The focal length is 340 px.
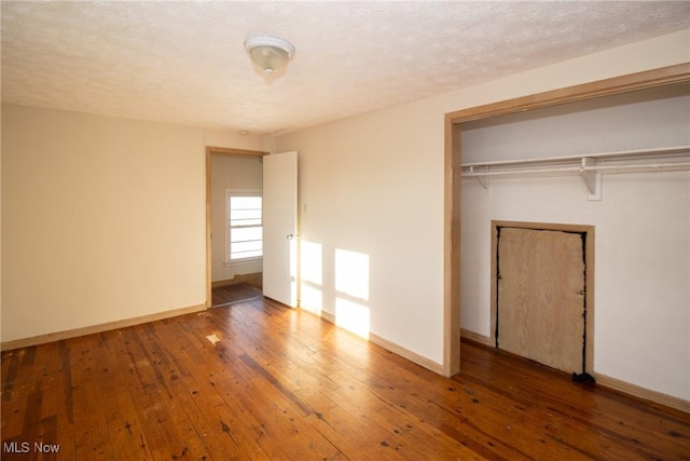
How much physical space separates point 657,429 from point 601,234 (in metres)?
1.38

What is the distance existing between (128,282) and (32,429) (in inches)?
77.6

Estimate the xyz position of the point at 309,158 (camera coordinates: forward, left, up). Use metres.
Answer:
(4.48, 0.46, 0.94)

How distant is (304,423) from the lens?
91.3 inches

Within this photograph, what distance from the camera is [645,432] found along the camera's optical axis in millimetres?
2236

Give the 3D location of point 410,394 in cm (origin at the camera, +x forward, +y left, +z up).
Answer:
(267, -51, -127)

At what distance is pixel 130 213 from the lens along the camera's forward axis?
3.99 metres

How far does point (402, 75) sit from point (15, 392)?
3.78 metres

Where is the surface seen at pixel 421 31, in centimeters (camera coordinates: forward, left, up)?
(185, -41, 107)

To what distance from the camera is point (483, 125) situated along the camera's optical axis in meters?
3.54

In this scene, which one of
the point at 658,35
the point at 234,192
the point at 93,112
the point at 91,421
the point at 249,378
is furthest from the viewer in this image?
the point at 234,192

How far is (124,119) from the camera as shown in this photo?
387 centimetres

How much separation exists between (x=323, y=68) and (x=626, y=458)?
121 inches

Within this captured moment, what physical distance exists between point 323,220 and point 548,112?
2586mm

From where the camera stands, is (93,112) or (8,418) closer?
(8,418)

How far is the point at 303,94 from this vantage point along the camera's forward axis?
296 centimetres

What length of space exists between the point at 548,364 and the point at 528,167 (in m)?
1.81

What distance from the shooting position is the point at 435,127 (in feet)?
9.76

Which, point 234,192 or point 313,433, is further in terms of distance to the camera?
point 234,192

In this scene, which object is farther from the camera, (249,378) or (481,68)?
(249,378)

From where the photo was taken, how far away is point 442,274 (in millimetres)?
2969

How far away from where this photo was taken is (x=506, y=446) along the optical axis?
82.9 inches

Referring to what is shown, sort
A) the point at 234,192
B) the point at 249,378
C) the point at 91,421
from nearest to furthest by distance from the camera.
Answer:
1. the point at 91,421
2. the point at 249,378
3. the point at 234,192
